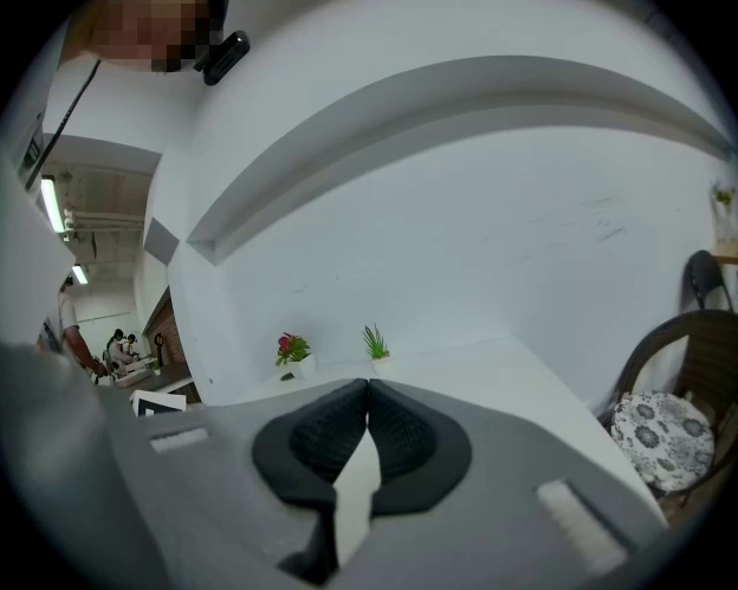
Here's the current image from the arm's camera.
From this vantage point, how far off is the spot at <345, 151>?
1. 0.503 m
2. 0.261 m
1
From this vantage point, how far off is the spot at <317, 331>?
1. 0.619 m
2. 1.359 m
1
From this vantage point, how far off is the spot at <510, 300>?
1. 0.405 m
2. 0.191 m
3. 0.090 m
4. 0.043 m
1
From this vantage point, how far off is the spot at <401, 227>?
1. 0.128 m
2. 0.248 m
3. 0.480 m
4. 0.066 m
3
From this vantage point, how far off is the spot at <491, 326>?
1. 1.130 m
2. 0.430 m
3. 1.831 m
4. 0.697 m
2
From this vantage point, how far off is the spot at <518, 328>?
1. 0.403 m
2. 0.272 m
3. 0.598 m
1
